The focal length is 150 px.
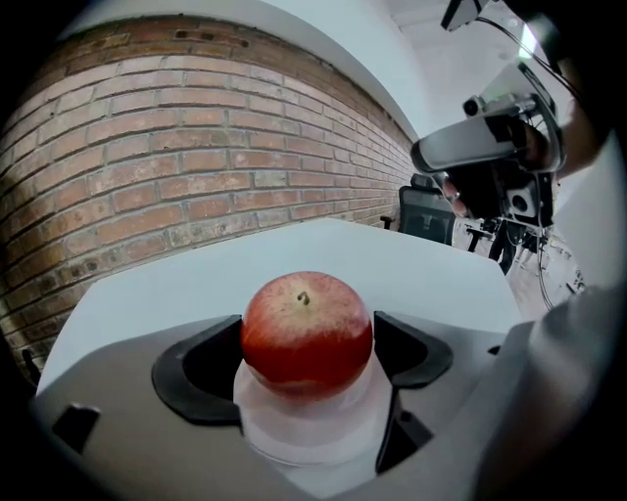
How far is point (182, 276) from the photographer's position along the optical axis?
206 millimetres

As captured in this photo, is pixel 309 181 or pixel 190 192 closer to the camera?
pixel 190 192

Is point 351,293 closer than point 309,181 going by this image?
Yes

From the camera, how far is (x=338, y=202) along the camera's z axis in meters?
0.638

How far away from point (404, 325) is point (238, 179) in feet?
1.398

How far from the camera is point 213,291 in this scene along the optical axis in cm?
18.2

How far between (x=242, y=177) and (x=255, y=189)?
0.047 metres

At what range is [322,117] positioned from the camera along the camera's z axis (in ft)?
1.461

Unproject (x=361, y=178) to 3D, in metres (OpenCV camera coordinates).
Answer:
(0.258, -0.378, 0.722)

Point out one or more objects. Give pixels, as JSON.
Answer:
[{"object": "small round translucent-white plate", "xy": [314, 436]}]

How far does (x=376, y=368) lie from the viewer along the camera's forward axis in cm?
9.7

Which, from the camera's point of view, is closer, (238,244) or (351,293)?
(351,293)

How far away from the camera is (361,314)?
0.084 meters

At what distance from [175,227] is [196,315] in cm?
24.8

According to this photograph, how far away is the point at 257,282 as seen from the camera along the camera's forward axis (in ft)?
0.674

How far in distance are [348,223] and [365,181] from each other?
1.372ft

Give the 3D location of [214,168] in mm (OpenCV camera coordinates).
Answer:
(-236, -192, 287)

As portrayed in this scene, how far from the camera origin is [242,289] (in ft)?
0.625
